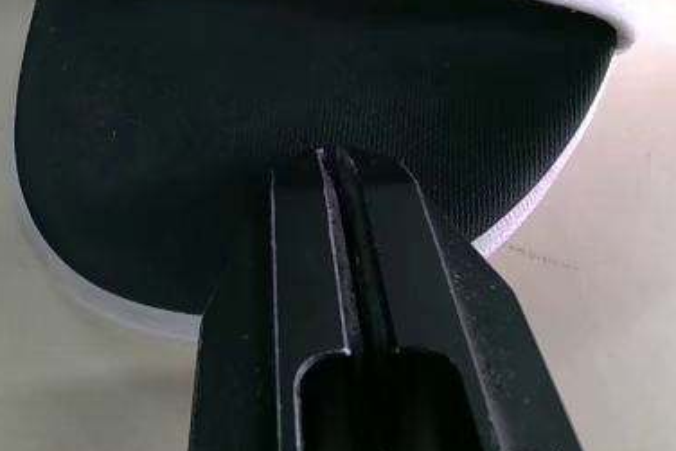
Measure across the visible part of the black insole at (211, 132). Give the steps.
Actual size ≈ 7.6 cm
Edges: (17, 114), (549, 165)
Size in pixels = sqrt((549 - 17)^2 + (165 - 114)^2) = 534 px
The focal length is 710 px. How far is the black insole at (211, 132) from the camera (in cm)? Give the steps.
Depth = focal length * actual size / size in pixels = 710 * 7.6 / 534 = 10.1 cm
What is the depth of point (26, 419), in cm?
11.0
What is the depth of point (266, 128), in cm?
10.1
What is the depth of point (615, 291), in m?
0.11
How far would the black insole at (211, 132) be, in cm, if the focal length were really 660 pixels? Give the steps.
Depth = focal length * actual size / size in pixels = 660 * 7.6 / 534 = 9.4 cm
